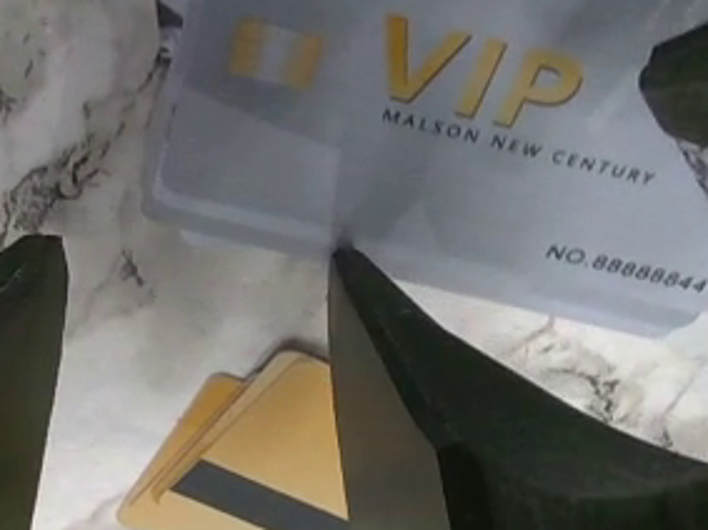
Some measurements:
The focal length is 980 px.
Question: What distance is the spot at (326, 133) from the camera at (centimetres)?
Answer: 13.4

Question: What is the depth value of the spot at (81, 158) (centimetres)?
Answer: 14.2

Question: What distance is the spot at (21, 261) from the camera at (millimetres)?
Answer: 129

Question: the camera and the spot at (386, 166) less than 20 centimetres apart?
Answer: yep

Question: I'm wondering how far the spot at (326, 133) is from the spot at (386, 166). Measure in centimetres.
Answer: 1.0

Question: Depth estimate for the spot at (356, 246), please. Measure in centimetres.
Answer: 14.8

